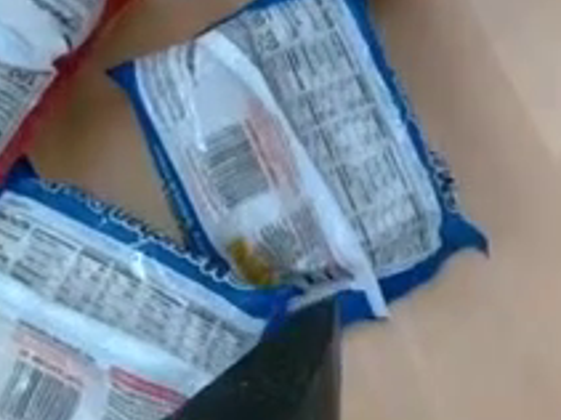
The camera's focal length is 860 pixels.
Camera-to-spot at pixel (498,315) range?
Answer:
approx. 0.353 m
please estimate depth for the spot at pixel (354,78)
Answer:
approx. 0.348 m
For this image, determine the depth of the blue packets seen at (293,150).
Answer:
approx. 0.341 m
Work out how far the spot at pixel (277,224) is from the camera's viewpoint.
Answer:
approx. 0.340 m
What's the distance to the spot at pixel (527,43) from the camera position?
Answer:
approx. 0.374 m
how far between the blue packets seen at (293,150) and the spot at pixel (498,315)
Answer:
approx. 0.110 m
the spot at pixel (527,285) further than 0.2 m from cam
Answer:
yes
